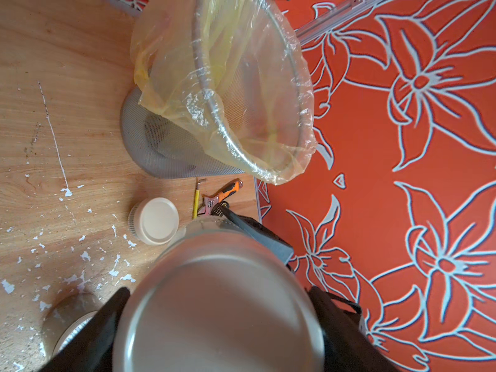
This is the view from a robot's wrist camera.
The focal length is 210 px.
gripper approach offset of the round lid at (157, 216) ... 24.9 cm
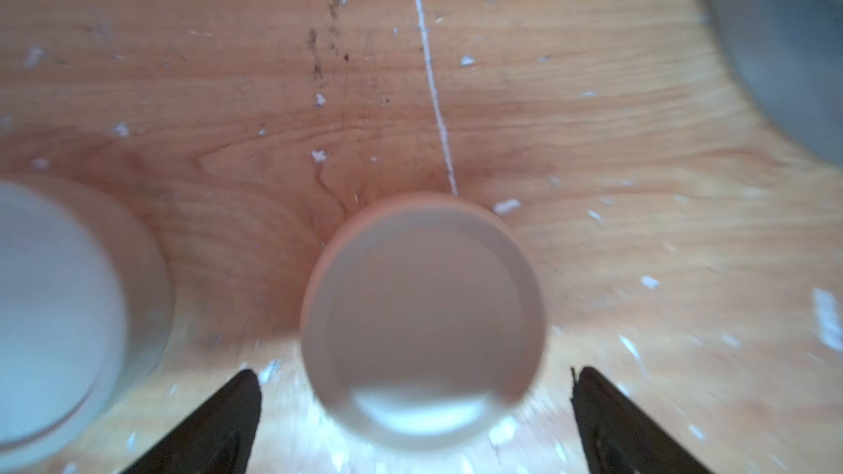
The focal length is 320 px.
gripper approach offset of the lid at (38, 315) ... 0.8 cm
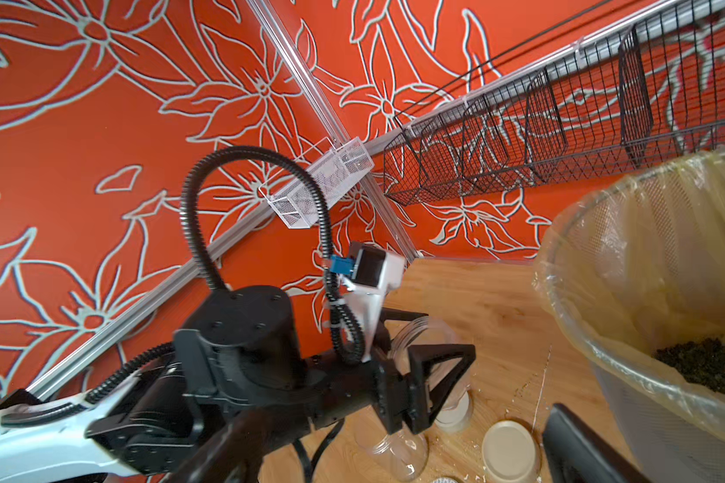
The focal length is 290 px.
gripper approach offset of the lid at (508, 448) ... 21.1 cm
